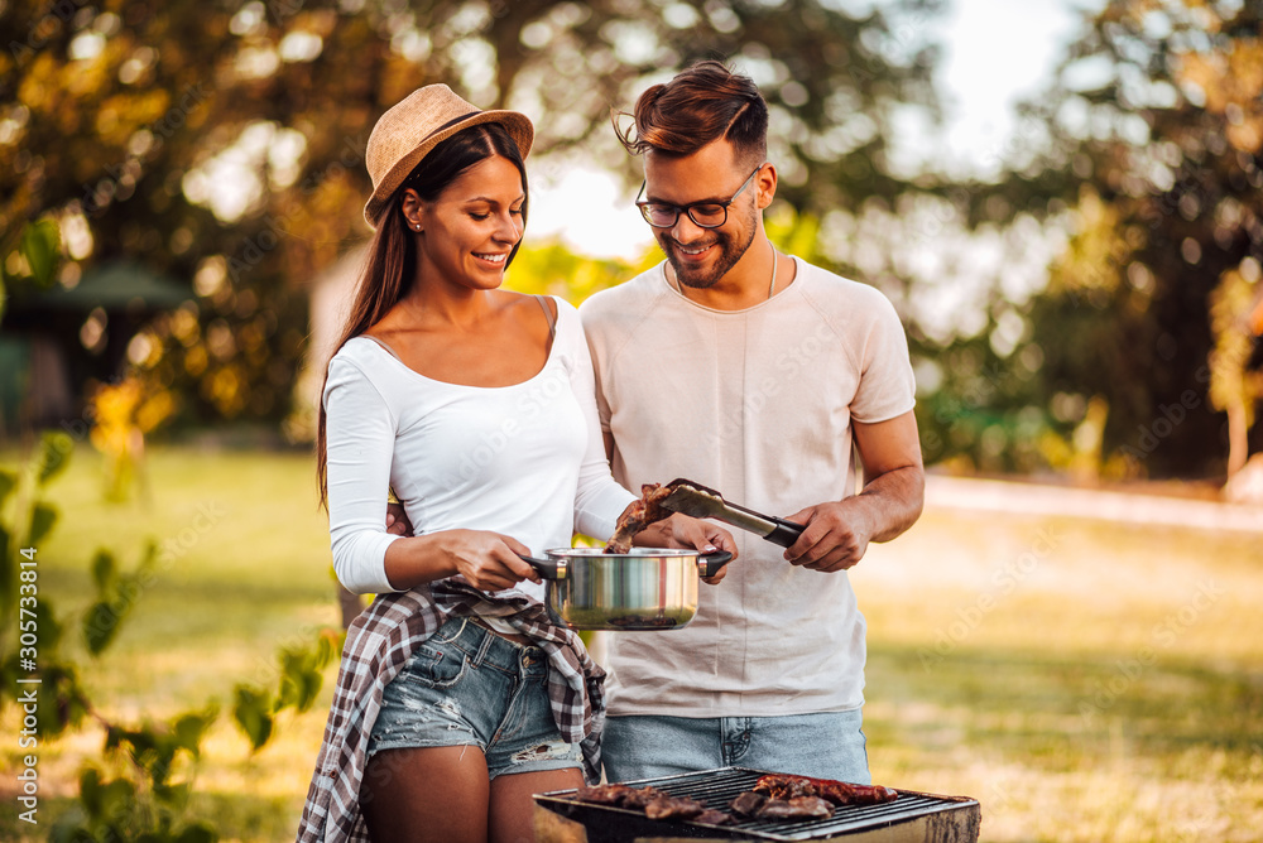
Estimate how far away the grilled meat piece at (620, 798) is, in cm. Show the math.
Opposite edges: (582, 789), (664, 795)
Real size ≈ 16.0 cm
Apparent size = √((664 − 582)² + (795 − 789)²) = 82 px
Focal length ≈ 1260 px
Depth = focal length × real size / apparent size = 1260 × 16.0 / 82 = 245.9 cm
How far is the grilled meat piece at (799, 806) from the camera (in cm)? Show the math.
Opposite edges: (755, 812), (834, 807)
Real size ≈ 15.1 cm
Apparent size = √((834 − 755)² + (812 − 807)²) = 79 px
Depth = focal length × real size / apparent size = 1260 × 15.1 / 79 = 240.8 cm
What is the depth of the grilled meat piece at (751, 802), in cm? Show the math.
Opposite edges: (757, 792), (739, 815)
Real size ≈ 5.6 cm
Apparent size = √((757 − 739)² + (815 − 792)²) = 29 px
Depth = focal length × real size / apparent size = 1260 × 5.6 / 29 = 243.3 cm
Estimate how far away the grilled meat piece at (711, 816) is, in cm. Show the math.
Opposite edges: (693, 819), (736, 821)
Real size ≈ 8.1 cm
Apparent size = √((736 − 693)² + (821 − 819)²) = 43 px
Depth = focal length × real size / apparent size = 1260 × 8.1 / 43 = 237.3 cm
